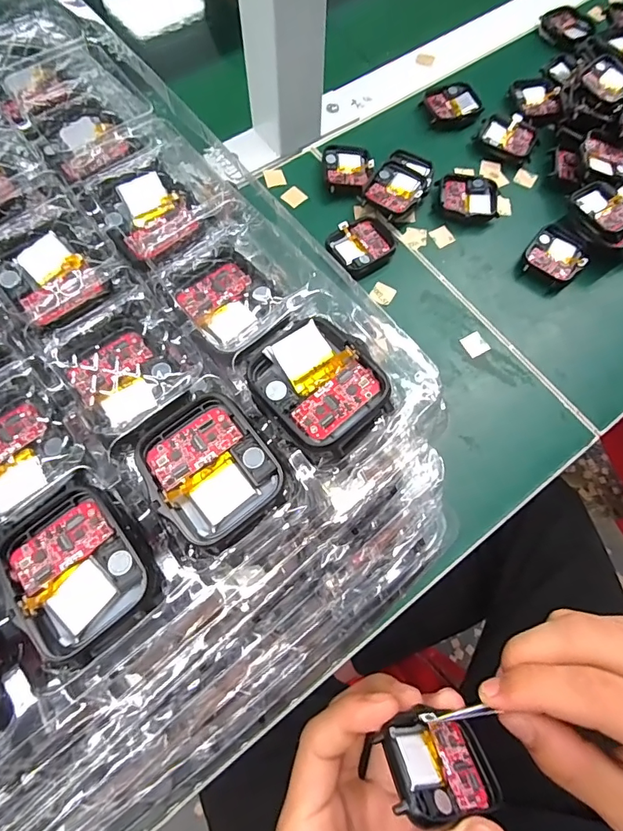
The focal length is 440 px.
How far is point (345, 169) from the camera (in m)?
0.332
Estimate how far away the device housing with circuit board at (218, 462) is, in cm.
14.8
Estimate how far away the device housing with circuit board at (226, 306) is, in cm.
17.8
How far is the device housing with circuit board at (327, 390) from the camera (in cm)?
15.2
